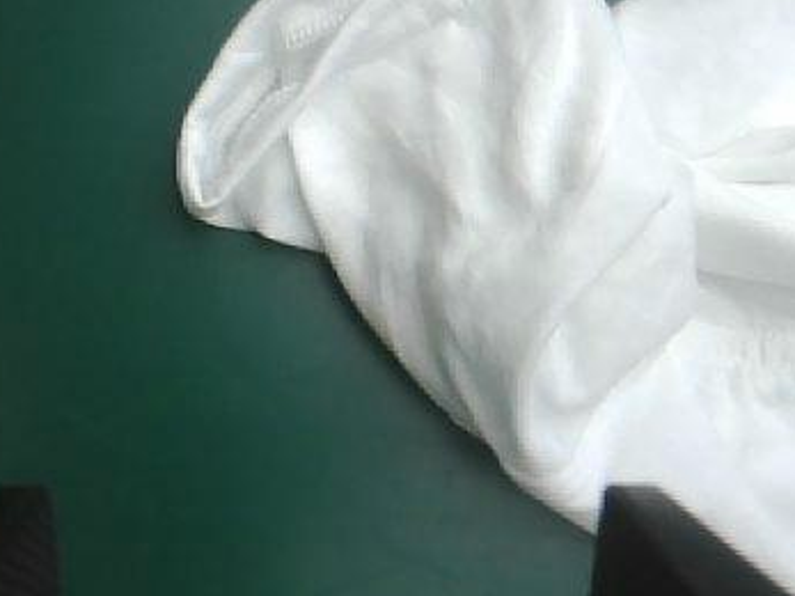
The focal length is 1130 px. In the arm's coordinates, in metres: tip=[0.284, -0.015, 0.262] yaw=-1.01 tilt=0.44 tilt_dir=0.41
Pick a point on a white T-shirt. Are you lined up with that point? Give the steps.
White T-shirt: pixel (715, 237)
Spot straight below the gripper: (281, 435)
Error right in the image ≈ 0.120 m
Error up in the image ≈ 0.051 m
Image right, in the arm's axes = (cos(yaw), sin(yaw)) = (cos(-1.01), sin(-1.01)) = (0.532, -0.847)
Image up, in the arm's axes = (-sin(yaw), cos(yaw)) = (0.847, 0.532)
Move = error right × image right + error up × image up = 0.120 × (0.532, -0.847) + 0.051 × (0.847, 0.532) = (0.107, -0.075) m
Target = tip + move = (0.284, -0.015) + (0.107, -0.075) = (0.391, -0.090) m
Length of the move = √(0.107² + (-0.075)²) = 0.131 m
Lined up (within 0.02 m)? 0.131 ≥ 0.02, so no
